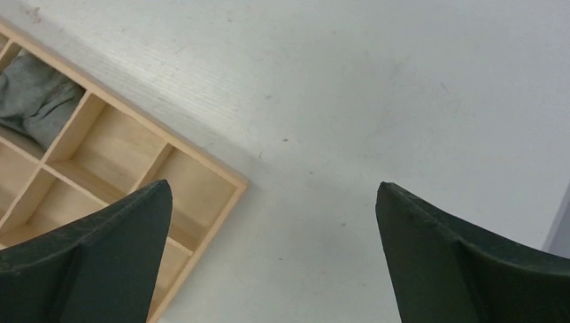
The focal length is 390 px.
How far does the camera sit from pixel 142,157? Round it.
15 inches
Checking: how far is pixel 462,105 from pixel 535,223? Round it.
6 inches
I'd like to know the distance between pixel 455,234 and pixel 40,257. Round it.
4 inches
